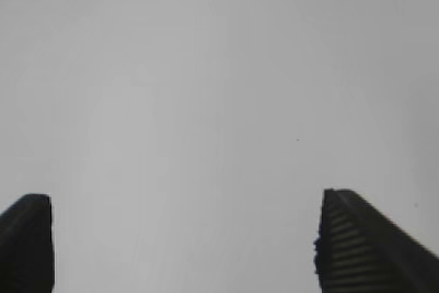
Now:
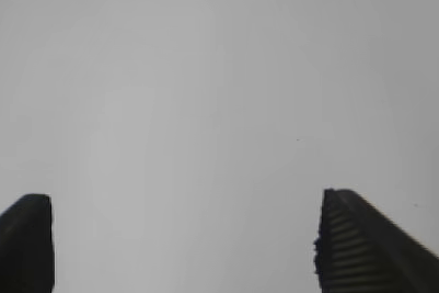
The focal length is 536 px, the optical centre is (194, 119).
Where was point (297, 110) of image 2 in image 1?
[298, 110]
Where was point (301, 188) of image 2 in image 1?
[302, 188]
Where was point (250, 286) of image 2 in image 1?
[250, 286]
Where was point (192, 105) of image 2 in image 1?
[193, 105]
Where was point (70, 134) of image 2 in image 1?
[71, 133]
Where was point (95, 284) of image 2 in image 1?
[96, 283]
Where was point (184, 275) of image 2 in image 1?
[185, 275]
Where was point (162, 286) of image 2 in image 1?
[163, 286]
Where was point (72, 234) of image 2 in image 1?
[73, 233]
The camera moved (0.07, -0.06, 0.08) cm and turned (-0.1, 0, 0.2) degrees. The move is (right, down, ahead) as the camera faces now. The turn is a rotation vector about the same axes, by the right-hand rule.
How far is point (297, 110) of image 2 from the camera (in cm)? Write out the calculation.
Same point in image 1: (298, 110)
Lens distortion: small
Corrected for the turn = (298, 110) rotated by (0.1, 0, -0.2) degrees = (298, 109)
Shift in x = 298 − 297 = 1 px, too small to triangulate
Estimated depth ≈ 43.8 cm
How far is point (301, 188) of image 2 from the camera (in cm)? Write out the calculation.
Same point in image 1: (302, 188)
Lens distortion: small
Corrected for the turn = (302, 188) rotated by (0.1, 0, -0.2) degrees = (302, 187)
Shift in x = 302 − 301 = 1 px, too small to triangulate
Estimated depth ≈ 39.6 cm
